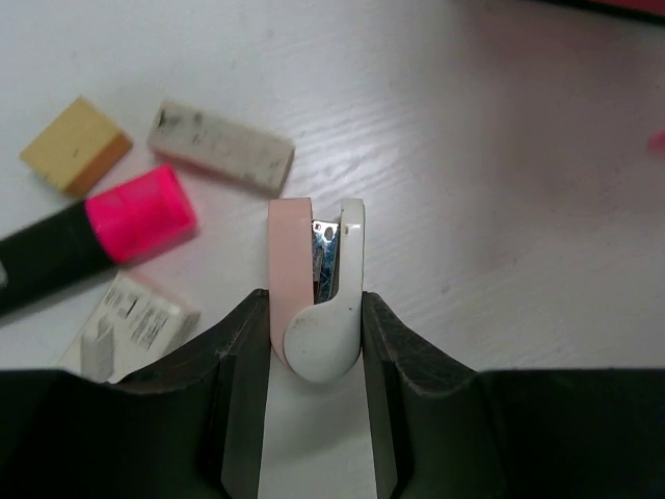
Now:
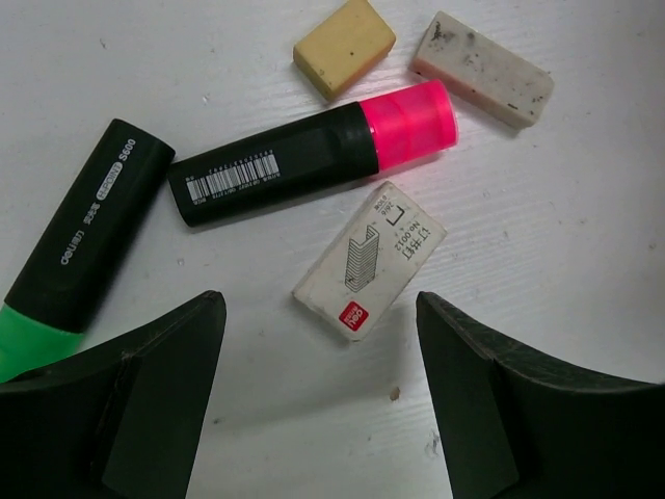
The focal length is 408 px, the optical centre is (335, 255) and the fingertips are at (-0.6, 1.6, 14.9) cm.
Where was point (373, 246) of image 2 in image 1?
[108, 340]
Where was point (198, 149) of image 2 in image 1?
out of view
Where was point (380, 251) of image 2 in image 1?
[116, 344]
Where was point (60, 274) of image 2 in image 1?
out of view
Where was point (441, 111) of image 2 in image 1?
[166, 197]
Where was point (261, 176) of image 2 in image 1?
out of view
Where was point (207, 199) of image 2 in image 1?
out of view
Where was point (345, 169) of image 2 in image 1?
[80, 266]
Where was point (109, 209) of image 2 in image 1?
out of view
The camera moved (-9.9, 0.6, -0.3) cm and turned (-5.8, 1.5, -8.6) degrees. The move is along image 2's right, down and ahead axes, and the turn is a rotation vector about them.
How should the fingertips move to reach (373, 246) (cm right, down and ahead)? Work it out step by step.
Match in image 1: (108, 340)
Lens distortion: small
With the camera's turn undone = (108, 340) rotated by (5.8, -1.5, 8.6) degrees = (89, 263)
Shift in x = 89 - 373 = -284 px
Pixels from centre = 89 - 335 = -246 px
Depth = (focal length * move right - pixels from centre * move ahead) / shift = (408 * (-9.9) - (-246) * (-0.3)) / (-284) = (-4039.2 - 73.8) / (-284) = -4113 / (-284) = 14.5 cm
Right of the camera = (x - centre x) * depth / focal length = (373 - 335) * 14.5 / 408 = 1.4 cm
Down from the camera = (y - centre y) * depth / focal length = (246 - 255) * 14.5 / 408 = -0.3 cm
Offset = (right, down, depth) - fingertips = (1.4, -0.3, 14.5) - (-0.6, 1.6, 14.9) = (2.0, -1.9, -0.4) cm
Between the fingers? maybe
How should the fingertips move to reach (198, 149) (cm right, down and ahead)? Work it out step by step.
Match in image 1: out of view, so can't triangulate
Estimated depth ~ 15.0 cm
Right of the camera = (x - centre x) * depth / focal length = (198 - 335) * 15.0 / 408 = -5.0 cm
Down from the camera = (y - centre y) * depth / focal length = (149 - 255) * 15.0 / 408 = -3.9 cm
Offset = (right, down, depth) - fingertips = (-5.0, -3.9, 15.0) - (-0.6, 1.6, 14.9) = (-4.4, -5.5, 0.1) cm
Between the fingers? no
